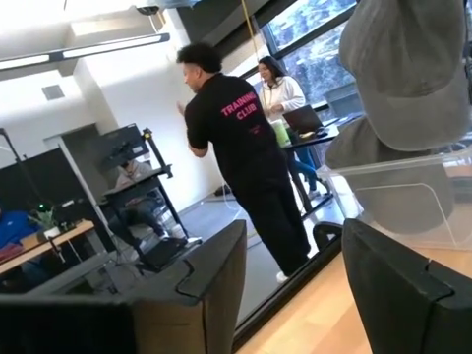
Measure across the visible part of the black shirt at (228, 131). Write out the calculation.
Real size: about 57.6 cm
Edge pixels: (206, 82), (254, 186)
Size in pixels = sqrt((254 - 206)^2 + (186 - 82)^2) = 115 px
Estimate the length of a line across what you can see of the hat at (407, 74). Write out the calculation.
Real size: about 13.2 cm
Edge pixels: (355, 77), (464, 71)
Size in pixels = sqrt((464 - 355)^2 + (77 - 71)^2) = 109 px
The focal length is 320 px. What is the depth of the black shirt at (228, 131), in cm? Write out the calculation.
Depth = focal length * real size / size in pixels = 320 * 57.6 / 115 = 160.3 cm
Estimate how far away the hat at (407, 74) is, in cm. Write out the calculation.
Depth = focal length * real size / size in pixels = 320 * 13.2 / 109 = 38.8 cm
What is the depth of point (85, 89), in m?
4.291
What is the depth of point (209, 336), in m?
0.062
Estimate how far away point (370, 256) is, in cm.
8.1
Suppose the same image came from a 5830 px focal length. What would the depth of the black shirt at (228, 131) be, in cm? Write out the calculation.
Depth = focal length * real size / size in pixels = 5830 * 57.6 / 115 = 2920.1 cm
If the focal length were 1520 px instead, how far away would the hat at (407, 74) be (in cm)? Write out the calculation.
Depth = focal length * real size / size in pixels = 1520 * 13.2 / 109 = 184.1 cm
